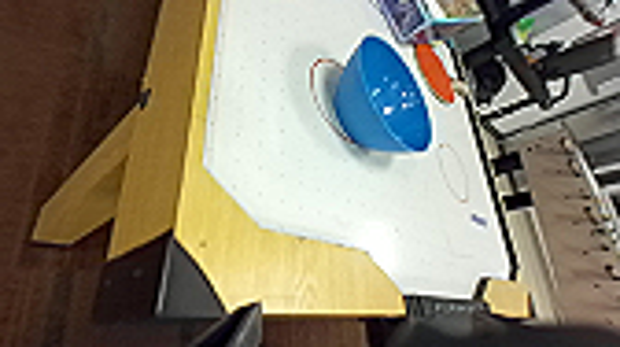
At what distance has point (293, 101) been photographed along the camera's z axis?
376 millimetres

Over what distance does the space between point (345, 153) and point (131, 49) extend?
1030mm

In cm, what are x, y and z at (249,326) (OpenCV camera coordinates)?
(-1.9, 4.7, 10.4)

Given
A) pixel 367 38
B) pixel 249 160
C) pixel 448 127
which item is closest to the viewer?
pixel 249 160

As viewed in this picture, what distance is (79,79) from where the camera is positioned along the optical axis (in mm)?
967

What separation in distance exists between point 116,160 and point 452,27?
76.8cm

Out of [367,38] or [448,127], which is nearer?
[367,38]

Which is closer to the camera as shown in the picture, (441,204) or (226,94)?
(226,94)

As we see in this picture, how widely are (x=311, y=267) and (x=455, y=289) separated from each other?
0.326 meters

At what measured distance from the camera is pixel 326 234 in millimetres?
341

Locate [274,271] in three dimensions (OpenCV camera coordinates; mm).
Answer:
(-27, 76, 261)

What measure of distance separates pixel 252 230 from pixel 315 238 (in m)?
0.087

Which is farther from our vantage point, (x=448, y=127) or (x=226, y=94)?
(x=448, y=127)

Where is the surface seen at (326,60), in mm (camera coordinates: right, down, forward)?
(23, -155, 461)

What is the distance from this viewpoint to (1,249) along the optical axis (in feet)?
2.426

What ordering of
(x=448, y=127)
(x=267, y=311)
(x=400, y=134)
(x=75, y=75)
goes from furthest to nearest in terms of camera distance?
(x=75, y=75)
(x=448, y=127)
(x=400, y=134)
(x=267, y=311)

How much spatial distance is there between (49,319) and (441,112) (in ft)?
3.284

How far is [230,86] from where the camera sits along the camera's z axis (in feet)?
1.032

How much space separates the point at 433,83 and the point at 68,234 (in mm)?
852

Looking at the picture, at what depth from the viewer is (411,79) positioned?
0.482 meters

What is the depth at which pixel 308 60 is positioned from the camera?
1.399 feet

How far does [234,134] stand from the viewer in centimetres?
29.8

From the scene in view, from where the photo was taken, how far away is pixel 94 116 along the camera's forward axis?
962mm
